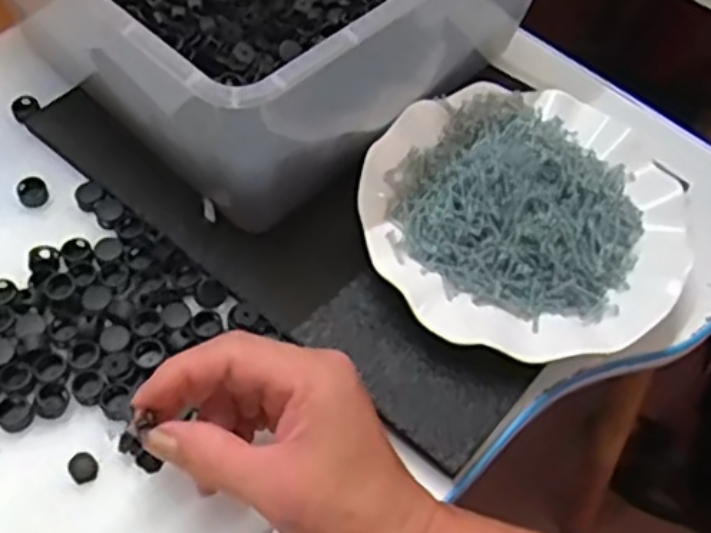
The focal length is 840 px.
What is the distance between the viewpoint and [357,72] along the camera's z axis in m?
0.483

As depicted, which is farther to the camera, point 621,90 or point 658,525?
point 658,525

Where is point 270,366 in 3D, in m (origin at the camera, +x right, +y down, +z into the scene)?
(-0.036, 0.041, 0.351)

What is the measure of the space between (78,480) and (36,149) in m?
0.219

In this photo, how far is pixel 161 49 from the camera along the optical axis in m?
0.359

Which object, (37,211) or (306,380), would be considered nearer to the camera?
(306,380)

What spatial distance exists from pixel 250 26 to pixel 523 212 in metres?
0.223

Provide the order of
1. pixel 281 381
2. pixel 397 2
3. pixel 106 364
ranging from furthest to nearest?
pixel 106 364 → pixel 397 2 → pixel 281 381

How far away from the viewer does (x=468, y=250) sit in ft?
1.493

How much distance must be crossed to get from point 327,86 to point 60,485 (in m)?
0.254

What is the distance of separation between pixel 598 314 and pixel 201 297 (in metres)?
0.215

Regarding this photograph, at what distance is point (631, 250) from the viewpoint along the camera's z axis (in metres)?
0.471

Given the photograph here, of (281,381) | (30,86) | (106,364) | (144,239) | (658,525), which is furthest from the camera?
(658,525)

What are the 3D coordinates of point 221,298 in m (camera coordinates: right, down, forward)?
(-0.074, 0.018, 0.464)

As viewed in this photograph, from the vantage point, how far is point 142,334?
43.8 centimetres

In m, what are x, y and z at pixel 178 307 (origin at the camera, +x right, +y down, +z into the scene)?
(-0.096, 0.022, 0.456)

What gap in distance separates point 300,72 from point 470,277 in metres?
0.157

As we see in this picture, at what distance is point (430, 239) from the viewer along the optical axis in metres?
0.460

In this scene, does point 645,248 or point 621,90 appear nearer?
point 645,248

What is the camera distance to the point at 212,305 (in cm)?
46.2

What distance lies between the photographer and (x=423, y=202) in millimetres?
469

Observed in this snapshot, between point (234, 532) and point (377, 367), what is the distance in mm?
108

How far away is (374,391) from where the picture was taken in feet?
1.435
